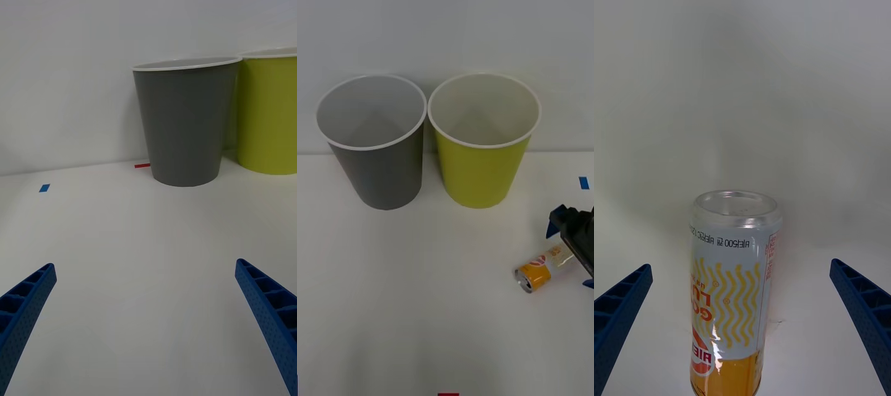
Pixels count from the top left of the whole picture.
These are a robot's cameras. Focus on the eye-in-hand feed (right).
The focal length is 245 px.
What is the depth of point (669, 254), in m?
0.19
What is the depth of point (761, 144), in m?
0.15
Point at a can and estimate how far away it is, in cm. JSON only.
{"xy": [733, 290], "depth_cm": 12.7}
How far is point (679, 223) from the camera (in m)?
0.18
